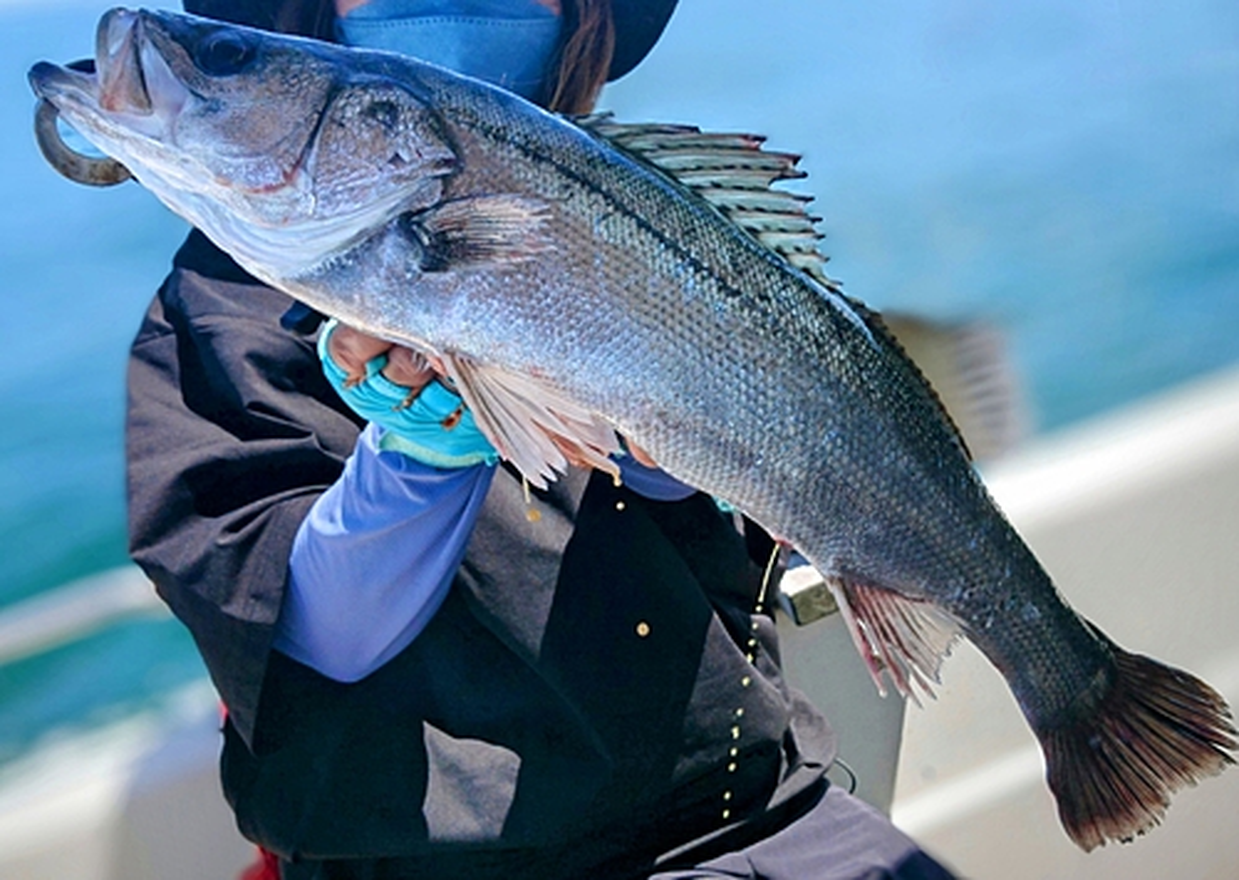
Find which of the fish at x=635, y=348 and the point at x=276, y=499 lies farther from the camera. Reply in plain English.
In terms of distance to the camera, between the fish at x=635, y=348 and the point at x=276, y=499 the larger belongs to the point at x=276, y=499.
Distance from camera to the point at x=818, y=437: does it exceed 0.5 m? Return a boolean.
True
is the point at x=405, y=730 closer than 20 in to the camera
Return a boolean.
False
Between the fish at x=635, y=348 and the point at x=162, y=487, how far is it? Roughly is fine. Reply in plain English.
In the real scene, the point at x=162, y=487 and the fish at x=635, y=348 are separated by 39 cm, point to point.
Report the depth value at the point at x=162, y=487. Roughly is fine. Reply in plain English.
The camera sees the point at x=162, y=487 at a depth of 119 cm.
